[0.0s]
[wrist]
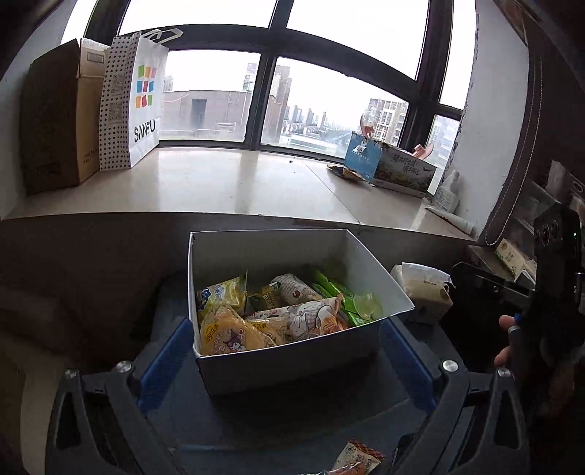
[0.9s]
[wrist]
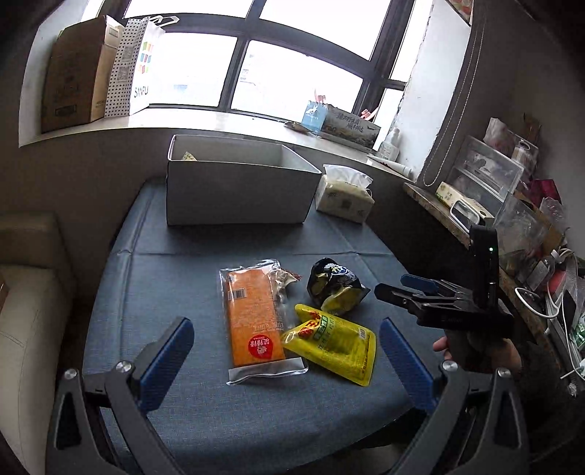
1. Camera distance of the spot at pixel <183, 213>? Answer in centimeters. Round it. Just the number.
36
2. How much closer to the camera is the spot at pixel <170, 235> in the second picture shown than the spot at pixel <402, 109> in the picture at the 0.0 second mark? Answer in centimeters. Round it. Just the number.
48
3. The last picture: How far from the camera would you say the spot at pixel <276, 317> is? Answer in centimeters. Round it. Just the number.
24
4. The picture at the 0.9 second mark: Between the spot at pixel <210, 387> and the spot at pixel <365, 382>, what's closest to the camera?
spot at pixel <210, 387>
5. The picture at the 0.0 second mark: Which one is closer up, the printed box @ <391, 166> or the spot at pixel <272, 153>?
printed box @ <391, 166>
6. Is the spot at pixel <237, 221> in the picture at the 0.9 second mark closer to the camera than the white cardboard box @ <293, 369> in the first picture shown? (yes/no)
No.
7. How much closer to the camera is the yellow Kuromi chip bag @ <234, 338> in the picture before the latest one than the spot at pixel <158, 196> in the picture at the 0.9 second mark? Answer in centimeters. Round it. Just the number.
18
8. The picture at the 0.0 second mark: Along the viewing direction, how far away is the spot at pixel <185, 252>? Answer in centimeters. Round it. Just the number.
38
